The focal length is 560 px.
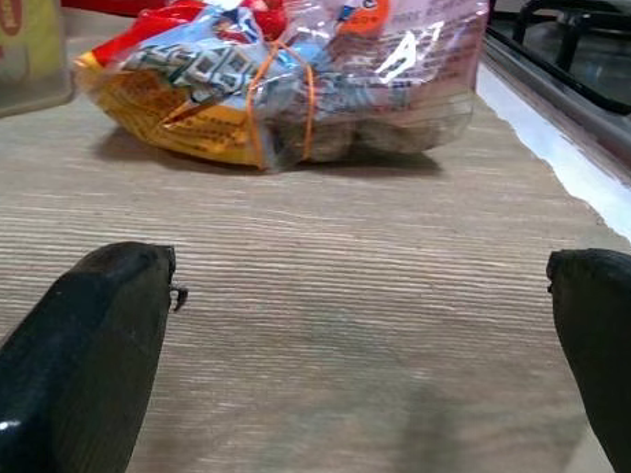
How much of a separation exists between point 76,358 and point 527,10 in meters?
0.450

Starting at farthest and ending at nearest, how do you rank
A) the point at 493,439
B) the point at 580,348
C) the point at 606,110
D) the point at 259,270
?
the point at 606,110 → the point at 493,439 → the point at 259,270 → the point at 580,348

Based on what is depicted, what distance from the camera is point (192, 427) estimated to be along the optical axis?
0.170m

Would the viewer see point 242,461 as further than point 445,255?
Yes

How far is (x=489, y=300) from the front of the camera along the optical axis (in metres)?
0.151

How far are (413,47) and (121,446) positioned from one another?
0.131 m

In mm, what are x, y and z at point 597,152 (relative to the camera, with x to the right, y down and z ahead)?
(122, -36, 236)

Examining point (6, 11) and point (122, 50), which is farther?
point (6, 11)

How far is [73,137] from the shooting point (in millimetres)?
203

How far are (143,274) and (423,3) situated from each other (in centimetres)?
12.3

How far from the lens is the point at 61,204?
15.7cm

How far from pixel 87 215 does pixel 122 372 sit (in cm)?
9.0

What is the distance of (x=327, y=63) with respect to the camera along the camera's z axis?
0.561 ft

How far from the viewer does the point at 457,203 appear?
0.583ft

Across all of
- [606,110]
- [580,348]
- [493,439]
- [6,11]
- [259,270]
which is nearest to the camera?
[580,348]

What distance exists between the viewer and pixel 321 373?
0.528 ft

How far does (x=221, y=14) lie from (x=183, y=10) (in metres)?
0.012

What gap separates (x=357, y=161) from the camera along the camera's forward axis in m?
0.200

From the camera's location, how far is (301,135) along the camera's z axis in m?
0.179

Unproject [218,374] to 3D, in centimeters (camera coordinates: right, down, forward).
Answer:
(-2.8, 4.0, 16.1)

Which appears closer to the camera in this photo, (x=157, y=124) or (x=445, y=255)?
(x=445, y=255)

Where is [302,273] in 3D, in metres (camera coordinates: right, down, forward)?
(-0.004, 0.010, 0.150)

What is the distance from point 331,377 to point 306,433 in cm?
2.3
